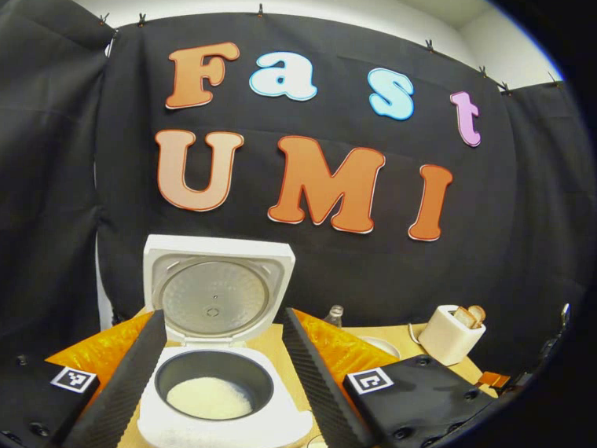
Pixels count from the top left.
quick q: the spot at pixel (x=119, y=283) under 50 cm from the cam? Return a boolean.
false

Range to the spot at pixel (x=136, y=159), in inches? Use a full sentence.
Measured from the camera, the spot at pixel (x=136, y=159) is 29.9 in away.

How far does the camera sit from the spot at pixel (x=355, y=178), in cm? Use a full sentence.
The range from the camera to the spot at pixel (x=355, y=178) is 79.7 cm.

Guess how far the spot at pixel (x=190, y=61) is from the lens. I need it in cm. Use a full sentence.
Along the camera's viewing axis, the spot at pixel (x=190, y=61) is 68.2 cm out.

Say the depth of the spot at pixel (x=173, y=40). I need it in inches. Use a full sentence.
The distance from the camera to the spot at pixel (x=173, y=40) is 25.7 in.

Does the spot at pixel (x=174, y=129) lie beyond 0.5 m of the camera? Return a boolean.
true

